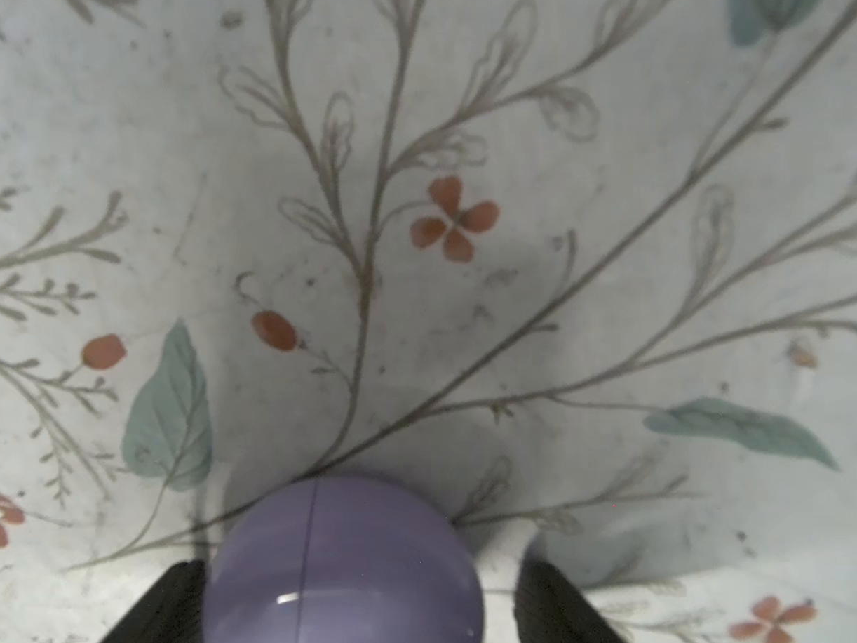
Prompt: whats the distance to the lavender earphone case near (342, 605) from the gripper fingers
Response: 1.0 inches

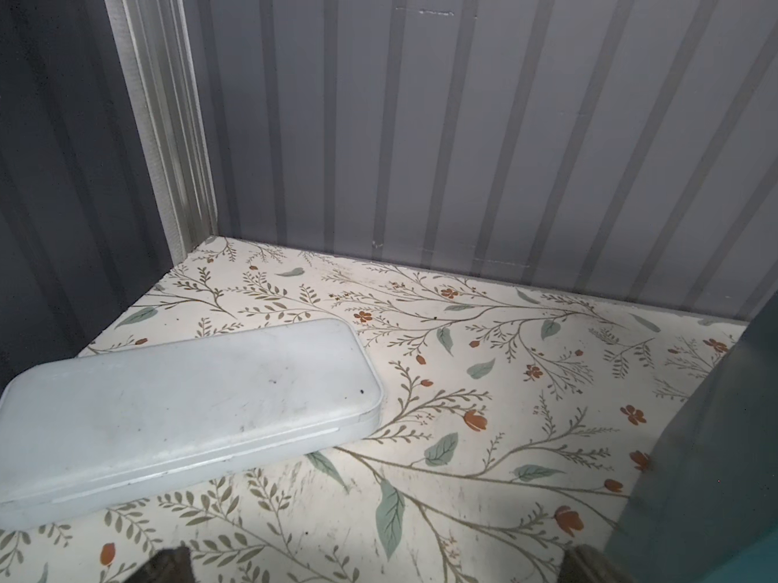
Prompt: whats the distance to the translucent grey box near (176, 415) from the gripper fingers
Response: 6.1 inches

